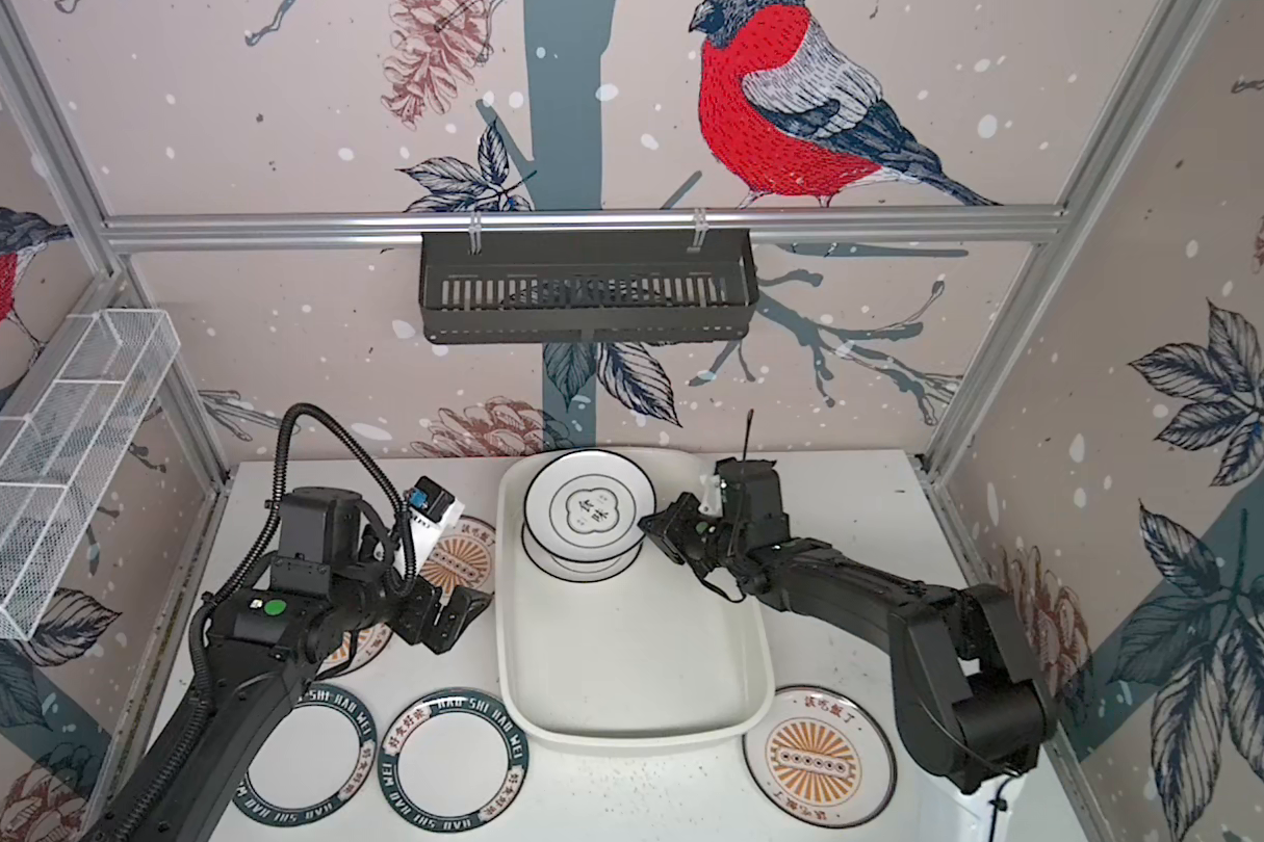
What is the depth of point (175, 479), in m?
1.18
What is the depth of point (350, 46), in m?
0.82
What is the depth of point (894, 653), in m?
0.57
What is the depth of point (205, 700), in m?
0.50
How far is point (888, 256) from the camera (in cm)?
100.3
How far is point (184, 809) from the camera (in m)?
0.45
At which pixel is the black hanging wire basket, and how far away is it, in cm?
(473, 288), 95.6 cm
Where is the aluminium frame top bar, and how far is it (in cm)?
(952, 224), 94.0 cm
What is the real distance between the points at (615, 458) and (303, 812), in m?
0.60
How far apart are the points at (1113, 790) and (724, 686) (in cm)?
46.4
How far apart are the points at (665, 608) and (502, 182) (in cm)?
59.2
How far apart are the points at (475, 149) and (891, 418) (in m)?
0.76
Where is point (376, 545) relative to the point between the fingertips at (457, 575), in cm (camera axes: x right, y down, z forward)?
-7.0, -3.3, -7.5
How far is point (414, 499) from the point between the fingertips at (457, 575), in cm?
15.0
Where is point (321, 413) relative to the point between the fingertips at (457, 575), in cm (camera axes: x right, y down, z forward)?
-10.0, -14.8, -14.9
